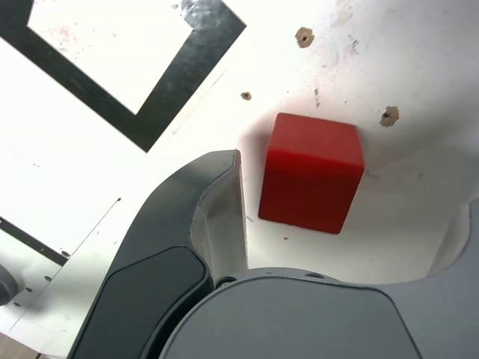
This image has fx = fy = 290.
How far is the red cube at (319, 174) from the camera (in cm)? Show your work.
Real size ≈ 3.7 cm
Opposite edges: (265, 164), (359, 182)
Size in pixels = √((359 - 265)² + (182 - 164)²) = 96 px
Distance from the camera = focal length × real size / size in pixels = 290 × 3.7 / 96 = 11.2 cm
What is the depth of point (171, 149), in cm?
17.9
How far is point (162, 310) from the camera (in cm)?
6.1
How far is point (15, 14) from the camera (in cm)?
15.2
